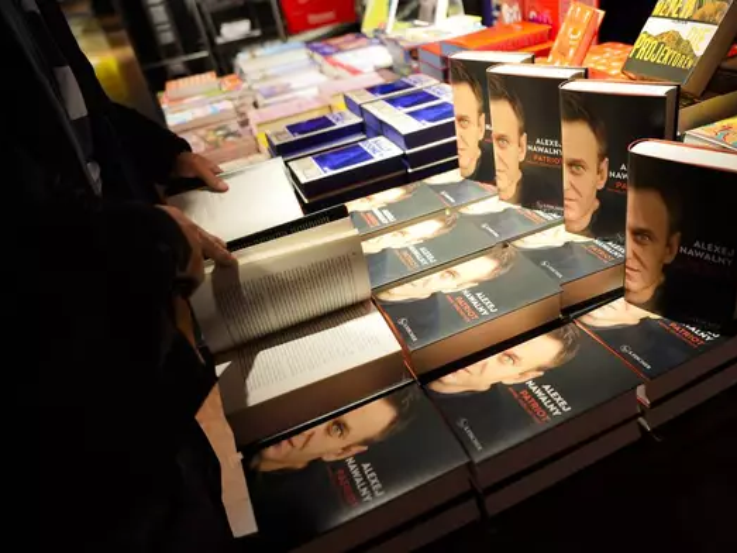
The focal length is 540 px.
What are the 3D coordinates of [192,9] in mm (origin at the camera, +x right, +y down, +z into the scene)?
(-970, -1469, 2975)

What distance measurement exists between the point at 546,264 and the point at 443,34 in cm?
160

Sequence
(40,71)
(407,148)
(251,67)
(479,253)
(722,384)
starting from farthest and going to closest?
(251,67)
(407,148)
(479,253)
(722,384)
(40,71)

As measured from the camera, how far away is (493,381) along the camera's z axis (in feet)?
3.00

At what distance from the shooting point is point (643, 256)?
38.6 inches

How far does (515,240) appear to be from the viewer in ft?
4.04

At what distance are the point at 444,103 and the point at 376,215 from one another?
21.7 inches

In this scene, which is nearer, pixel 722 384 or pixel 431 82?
pixel 722 384

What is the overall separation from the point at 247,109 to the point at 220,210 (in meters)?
1.17

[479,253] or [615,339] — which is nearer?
[615,339]

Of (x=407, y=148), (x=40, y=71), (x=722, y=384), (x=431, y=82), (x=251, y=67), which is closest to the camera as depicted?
(x=40, y=71)

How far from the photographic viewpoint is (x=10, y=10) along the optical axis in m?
0.77

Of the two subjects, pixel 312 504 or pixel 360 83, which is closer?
pixel 312 504

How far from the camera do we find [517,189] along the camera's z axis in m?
1.37

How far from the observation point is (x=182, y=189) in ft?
5.20

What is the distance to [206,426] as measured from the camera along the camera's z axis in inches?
48.9

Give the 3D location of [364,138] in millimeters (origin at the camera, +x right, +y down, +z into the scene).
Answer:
(-15, -456, 1807)

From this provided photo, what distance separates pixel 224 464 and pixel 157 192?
73 cm

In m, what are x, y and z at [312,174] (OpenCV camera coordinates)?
(-0.16, -0.29, 1.53)

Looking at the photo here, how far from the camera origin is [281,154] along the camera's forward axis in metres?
1.79

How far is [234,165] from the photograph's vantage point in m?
1.98

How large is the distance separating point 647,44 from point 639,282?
2.40 feet

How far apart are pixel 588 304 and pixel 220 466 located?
0.80m
